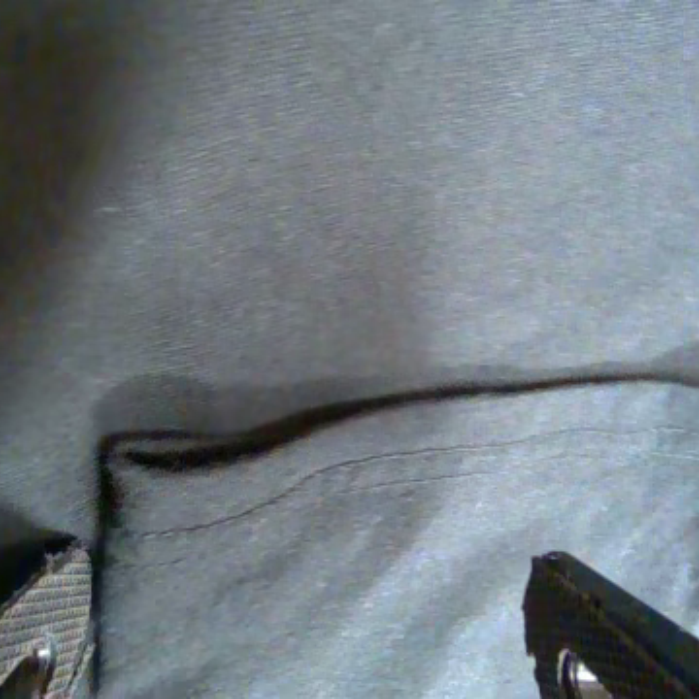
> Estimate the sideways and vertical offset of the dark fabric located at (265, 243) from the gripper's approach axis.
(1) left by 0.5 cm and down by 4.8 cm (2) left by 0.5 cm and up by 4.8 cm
(2)
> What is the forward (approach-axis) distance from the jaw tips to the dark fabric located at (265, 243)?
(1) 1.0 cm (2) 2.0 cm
(1)
